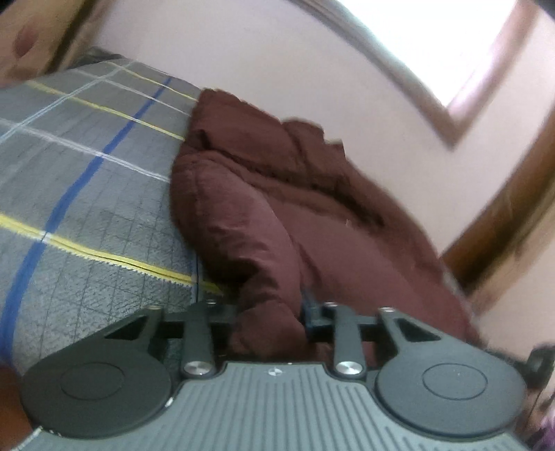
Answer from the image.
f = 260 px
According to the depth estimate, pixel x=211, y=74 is 52.3 centimeters from the camera.
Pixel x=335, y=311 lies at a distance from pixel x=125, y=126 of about 29.3 centimeters.
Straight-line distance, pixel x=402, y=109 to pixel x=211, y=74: 55.2 centimeters.
